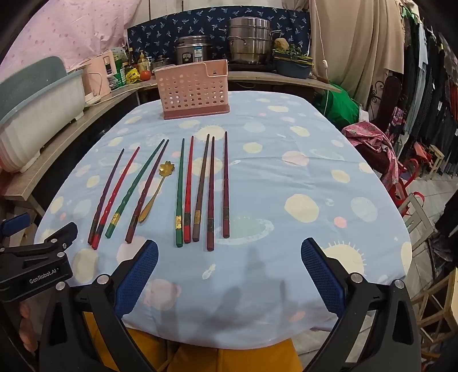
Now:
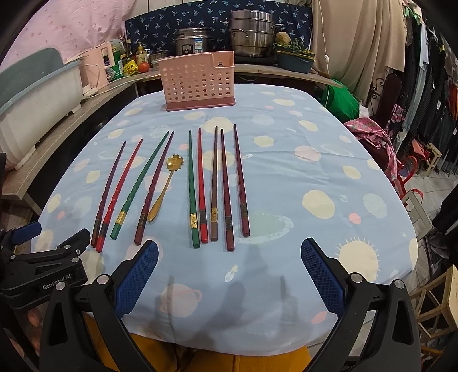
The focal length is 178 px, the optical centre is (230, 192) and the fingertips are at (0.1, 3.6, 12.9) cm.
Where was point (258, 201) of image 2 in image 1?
[241, 205]
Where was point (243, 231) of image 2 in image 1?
[223, 233]
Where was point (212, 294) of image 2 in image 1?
[191, 289]
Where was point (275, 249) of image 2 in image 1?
[254, 250]
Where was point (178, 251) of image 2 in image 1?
[163, 249]
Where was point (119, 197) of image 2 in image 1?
[115, 200]
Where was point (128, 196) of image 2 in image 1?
[123, 199]
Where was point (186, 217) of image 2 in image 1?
[172, 218]
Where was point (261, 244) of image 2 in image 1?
[239, 245]
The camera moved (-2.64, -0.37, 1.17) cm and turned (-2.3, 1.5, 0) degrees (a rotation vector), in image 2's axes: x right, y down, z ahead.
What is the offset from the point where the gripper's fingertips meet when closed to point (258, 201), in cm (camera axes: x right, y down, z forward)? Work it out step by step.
Same point in image 1: (241, 205)
Lens distortion: small
Without the rotation = (241, 205) rotated by (2.3, -1.5, 0) degrees = (236, 198)
Parallax in x = 236 - 258 = -22 px
Pixels from centre = 236 - 230 = 6 px
Depth = (focal length * move right - pixels from centre * move ahead) / parallax = (178 * (-2.64) - 6 * 1.17) / (-22) = (-469.92 - 7.02) / (-22) = -476.94 / (-22) = 21.7 cm
Right of the camera = (x - centre x) * depth / focal length = (258 - 230) * 21.7 / 178 = 3.4 cm
Down from the camera = (y - centre y) * depth / focal length = (201 - 192) * 21.7 / 178 = 1.1 cm
From the fingertips = (right, down, depth) - fingertips = (3.4, 1.1, 21.7) - (0.1, 3.6, 12.9) = (3.3, -2.5, 8.8) cm
Between the fingers? no
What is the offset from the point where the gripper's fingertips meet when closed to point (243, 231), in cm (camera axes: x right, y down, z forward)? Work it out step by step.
Same point in image 1: (223, 233)
Lens distortion: small
Without the rotation = (223, 233) rotated by (2.3, -1.5, 0) degrees = (218, 226)
Parallax in x = 218 - 243 = -25 px
Pixels from centre = 218 - 230 = -12 px
Depth = (focal length * move right - pixels from centre * move ahead) / parallax = (178 * (-2.64) - (-12) * 1.17) / (-25) = (-469.92 - (-14.04)) / (-25) = -455.88 / (-25) = 18.2 cm
Right of the camera = (x - centre x) * depth / focal length = (243 - 230) * 18.2 / 178 = 1.3 cm
Down from the camera = (y - centre y) * depth / focal length = (231 - 192) * 18.2 / 178 = 4.0 cm
From the fingertips = (right, down, depth) - fingertips = (1.3, 4.0, 18.2) - (0.1, 3.6, 12.9) = (1.2, 0.4, 5.3) cm
Between the fingers? no
